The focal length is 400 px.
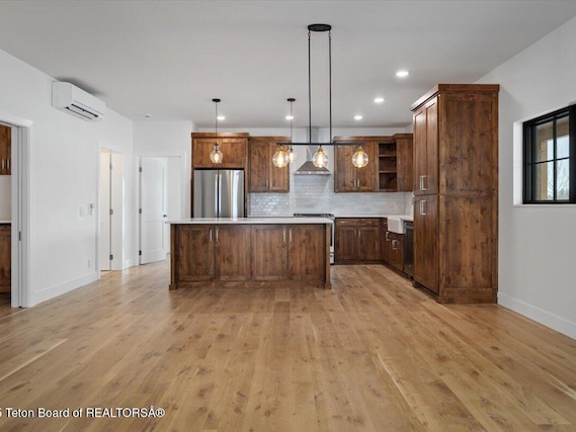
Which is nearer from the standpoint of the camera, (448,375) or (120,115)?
(448,375)

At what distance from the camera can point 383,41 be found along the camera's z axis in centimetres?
387

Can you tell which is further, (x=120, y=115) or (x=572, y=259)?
(x=120, y=115)

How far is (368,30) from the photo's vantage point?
3622mm

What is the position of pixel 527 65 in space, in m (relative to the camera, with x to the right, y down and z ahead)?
(2.38, -1.50, 3.99)

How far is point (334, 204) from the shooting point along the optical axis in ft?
26.8

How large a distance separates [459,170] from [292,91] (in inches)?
95.6

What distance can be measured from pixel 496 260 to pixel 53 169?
5.31 metres

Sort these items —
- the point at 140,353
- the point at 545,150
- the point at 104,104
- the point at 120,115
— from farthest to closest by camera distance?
the point at 120,115 → the point at 104,104 → the point at 545,150 → the point at 140,353

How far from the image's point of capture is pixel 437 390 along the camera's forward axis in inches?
92.4

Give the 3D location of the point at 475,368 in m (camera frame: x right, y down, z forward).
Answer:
(1.23, 1.01, 2.65)

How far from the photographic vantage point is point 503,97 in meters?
4.41

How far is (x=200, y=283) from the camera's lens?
5.33 m

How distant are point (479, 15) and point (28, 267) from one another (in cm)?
508

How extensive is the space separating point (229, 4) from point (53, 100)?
2.97 m

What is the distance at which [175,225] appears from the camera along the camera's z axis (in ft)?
17.4

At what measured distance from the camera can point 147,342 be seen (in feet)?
10.5

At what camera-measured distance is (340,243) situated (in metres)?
7.53

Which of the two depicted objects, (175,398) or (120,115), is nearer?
(175,398)

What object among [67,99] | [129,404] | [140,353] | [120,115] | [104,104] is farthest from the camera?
[120,115]

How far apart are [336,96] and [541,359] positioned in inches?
164

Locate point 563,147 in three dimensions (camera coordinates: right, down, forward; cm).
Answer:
(250, -63, 366)

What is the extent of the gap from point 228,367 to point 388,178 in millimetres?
6233
